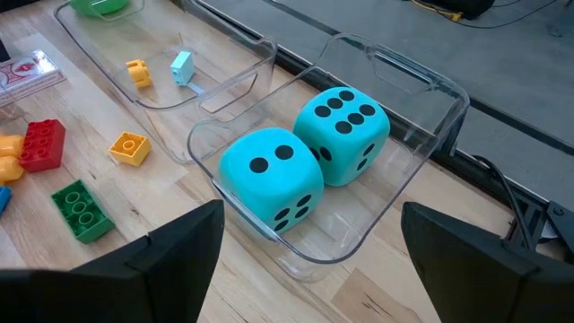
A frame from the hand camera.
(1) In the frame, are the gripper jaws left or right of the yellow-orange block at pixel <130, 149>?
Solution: Right.
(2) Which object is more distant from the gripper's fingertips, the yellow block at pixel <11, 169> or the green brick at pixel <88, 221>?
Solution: The yellow block.
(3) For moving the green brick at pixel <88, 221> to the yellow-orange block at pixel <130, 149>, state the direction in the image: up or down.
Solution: Up.
